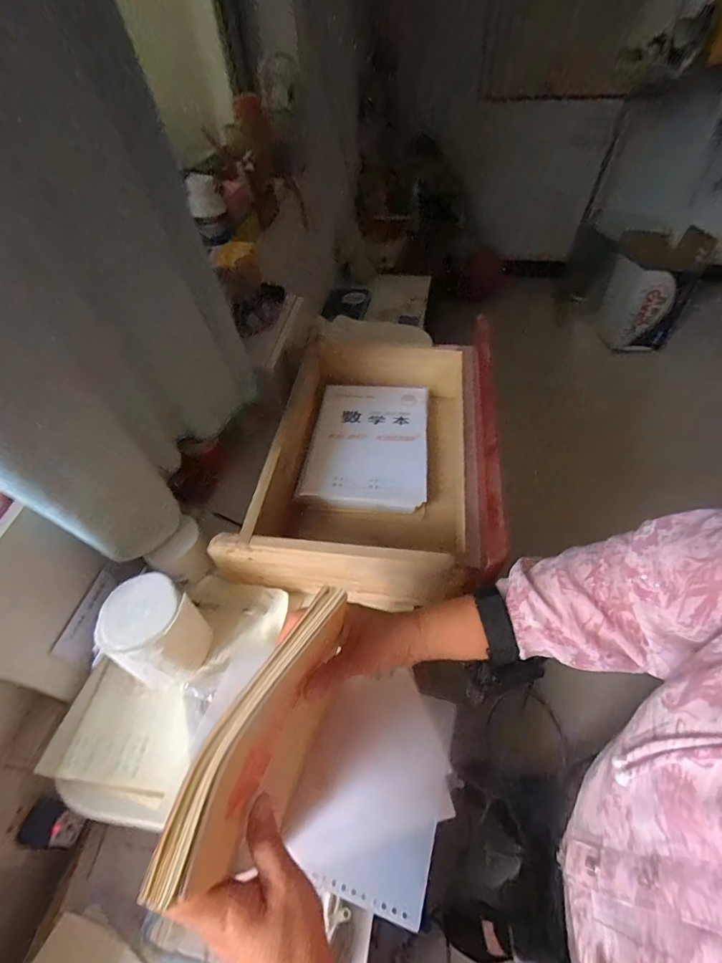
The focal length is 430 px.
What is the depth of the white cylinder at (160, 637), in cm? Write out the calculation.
Edges: (107, 597), (203, 663)
Actual span ~ 13.7 cm
Span in the image = sqrt((203 - 107)**2 + (663 - 597)**2) = 116 px
Distance = focal length * actual span / span in the image = 430 * 13.7 / 116 = 50.8 cm
